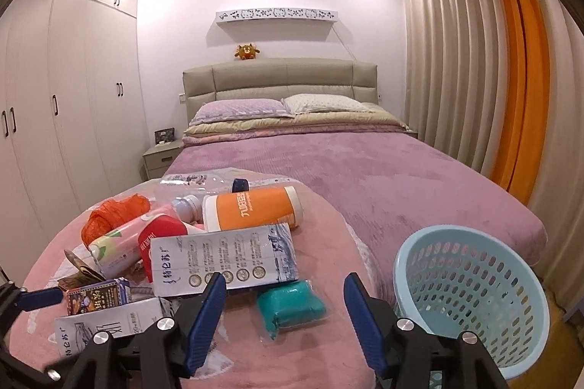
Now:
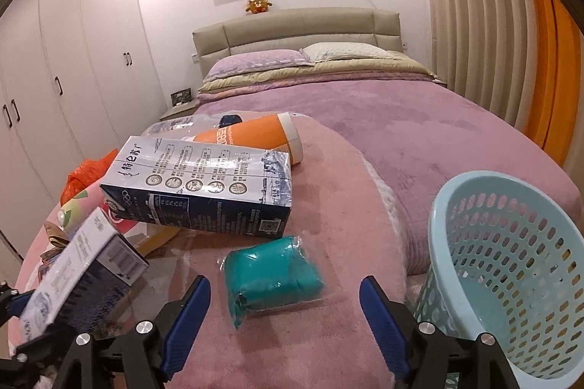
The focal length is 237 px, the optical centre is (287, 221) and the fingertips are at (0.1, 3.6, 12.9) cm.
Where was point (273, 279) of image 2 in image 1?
[296, 306]
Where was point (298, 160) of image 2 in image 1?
[298, 224]
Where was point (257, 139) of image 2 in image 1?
[270, 208]
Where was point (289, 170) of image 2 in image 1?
[291, 242]
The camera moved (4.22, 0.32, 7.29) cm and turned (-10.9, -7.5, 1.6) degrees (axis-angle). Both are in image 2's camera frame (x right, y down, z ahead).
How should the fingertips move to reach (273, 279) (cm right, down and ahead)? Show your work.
Same point in image 1: (296, 306)
Lens distortion: small
With the camera's turn undone = (296, 306) rotated by (10.9, 7.5, -1.6) degrees = (328, 258)
Parallax in x = 328 − 273 = 55 px
Pixels from centre = 328 − 287 = 41 px
Depth = (focal length × move right − pixels from centre × move ahead) ÷ parallax = (237 × 4.22 − 41 × 7.29) ÷ 55 = (1000.14 − 298.89) ÷ 55 = 701.25 ÷ 55 = 12.8 cm
Right of the camera = (x − centre x) × depth ÷ focal length = (273 − 287) × 12.8 ÷ 237 = -0.8 cm
Down from the camera = (y − centre y) × depth ÷ focal length = (279 − 221) × 12.8 ÷ 237 = 3.1 cm
Offset = (right, down, depth) − fingertips = (-0.8, 3.1, 12.8) − (0.1, 3.6, 12.9) = (-0.9, -0.5, -0.1) cm
Between the fingers? yes
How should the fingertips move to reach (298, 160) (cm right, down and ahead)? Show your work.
Same point in image 1: (298, 224)
Lens distortion: small
With the camera's turn undone = (298, 224) rotated by (10.9, 7.5, -1.6) degrees = (329, 177)
Parallax in x = 329 − 298 = 31 px
Pixels from centre = 329 − 287 = 42 px
Depth = (focal length × move right − pixels from centre × move ahead) ÷ parallax = (237 × 4.22 − 42 × 7.29) ÷ 31 = (1000.14 − 306.18) ÷ 31 = 693.96 ÷ 31 = 22.4 cm
Right of the camera = (x − centre x) × depth ÷ focal length = (298 − 287) × 22.4 ÷ 237 = 1.0 cm
Down from the camera = (y − centre y) × depth ÷ focal length = (160 − 221) × 22.4 ÷ 237 = -5.8 cm
Offset = (right, down, depth) − fingertips = (1.0, -5.8, 22.4) − (0.1, 3.6, 12.9) = (0.9, -9.4, 9.5) cm
Between the fingers? no
